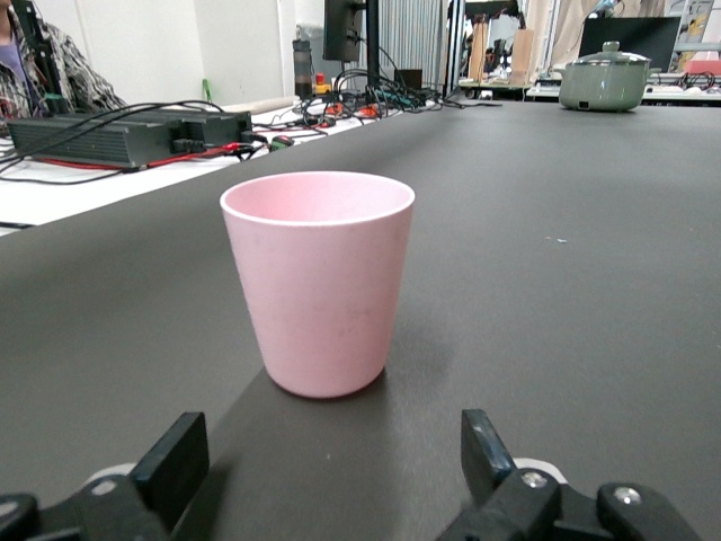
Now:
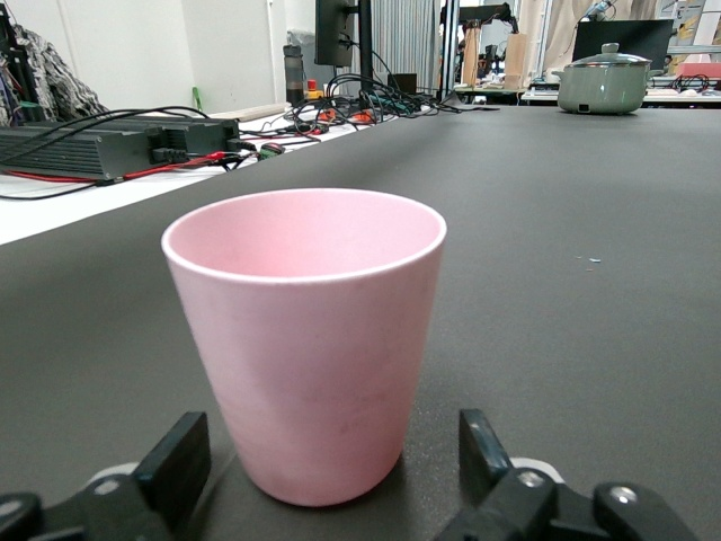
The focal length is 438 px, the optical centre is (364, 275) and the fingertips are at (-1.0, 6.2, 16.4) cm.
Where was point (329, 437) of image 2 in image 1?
[329, 340]
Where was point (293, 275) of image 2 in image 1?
[308, 221]
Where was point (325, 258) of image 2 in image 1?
[329, 214]
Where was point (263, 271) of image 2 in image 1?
[289, 218]
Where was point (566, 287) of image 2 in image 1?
[532, 262]
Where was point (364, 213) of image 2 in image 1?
[361, 192]
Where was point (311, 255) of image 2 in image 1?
[319, 213]
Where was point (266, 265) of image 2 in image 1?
[290, 217]
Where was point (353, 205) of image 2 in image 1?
[353, 186]
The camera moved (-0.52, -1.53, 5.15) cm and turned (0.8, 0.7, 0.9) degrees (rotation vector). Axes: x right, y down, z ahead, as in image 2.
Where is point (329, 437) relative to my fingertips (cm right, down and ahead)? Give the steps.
Same point in image 1: (329, 340)
Lens distortion: small
Corrected for the turn = (329, 340) rotated by (-0.8, -0.7, -0.9) degrees = (325, 347)
Disparity in y = 347 − 437 = -90 px
Pixels from centre = 347 − 275 = 72 px
Depth = (focal length × move down − pixels from centre × move ahead) ÷ disparity = (438 × (-1.53) − 72 × 5.15) ÷ (-90) = (-670.14 − 370.8) ÷ (-90) = -1040.94 ÷ (-90) = 11.6 cm
Right of the camera = (x − centre x) × depth ÷ focal length = (329 − 364) × 11.6 ÷ 438 = -0.9 cm
Down from the camera = (y − centre y) × depth ÷ focal length = (437 − 275) × 11.6 ÷ 438 = 4.3 cm
Offset = (right, down, depth) − fingertips = (-0.9, 4.3, 11.6) − (-1.0, 6.2, 16.4) = (0.1, -1.9, -4.8) cm
Between the fingers? no
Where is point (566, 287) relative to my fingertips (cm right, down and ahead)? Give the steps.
Same point in image 1: (532, 262)
Lens distortion: small
Corrected for the turn = (532, 262) rotated by (-0.8, -0.7, -0.9) degrees = (526, 266)
Disparity in x = 526 − 566 = -40 px
Pixels from centre = 526 − 364 = 162 px
Depth = (focal length × move right − pixels from centre × move ahead) ÷ disparity = (438 × (-0.52) − 162 × 5.15) ÷ (-40) = (-227.76 − 834.3) ÷ (-40) = -1062.06 ÷ (-40) = 26.6 cm
Right of the camera = (x − centre x) × depth ÷ focal length = (566 − 364) × 26.6 ÷ 438 = 12.3 cm
Down from the camera = (y − centre y) × depth ÷ focal length = (287 − 275) × 26.6 ÷ 438 = 0.7 cm
Offset = (right, down, depth) − fingertips = (12.3, 0.7, 26.6) − (-1.0, 6.2, 16.4) = (13.3, -5.5, 10.2) cm
Between the fingers? no
